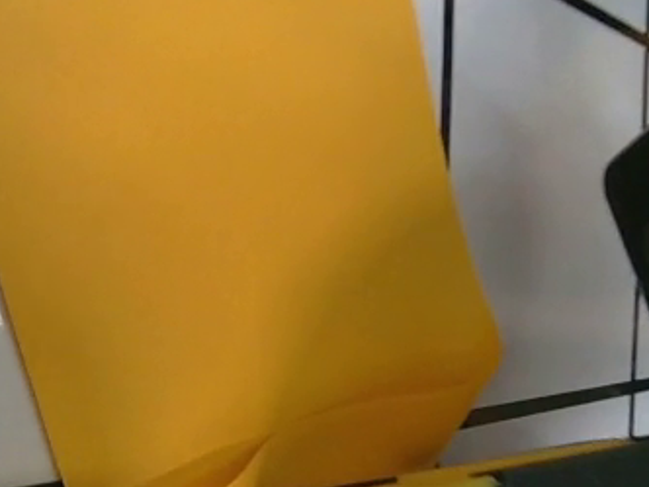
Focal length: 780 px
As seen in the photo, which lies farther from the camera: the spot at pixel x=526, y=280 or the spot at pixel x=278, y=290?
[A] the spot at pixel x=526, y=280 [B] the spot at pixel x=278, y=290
[A]

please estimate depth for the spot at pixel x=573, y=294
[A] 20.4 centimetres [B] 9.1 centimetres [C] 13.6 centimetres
[A]

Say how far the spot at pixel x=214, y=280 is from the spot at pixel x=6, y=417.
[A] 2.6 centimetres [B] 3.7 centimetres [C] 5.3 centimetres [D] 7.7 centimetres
[B]

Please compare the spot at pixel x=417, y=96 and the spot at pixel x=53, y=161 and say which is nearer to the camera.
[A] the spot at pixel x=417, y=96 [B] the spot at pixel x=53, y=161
[B]

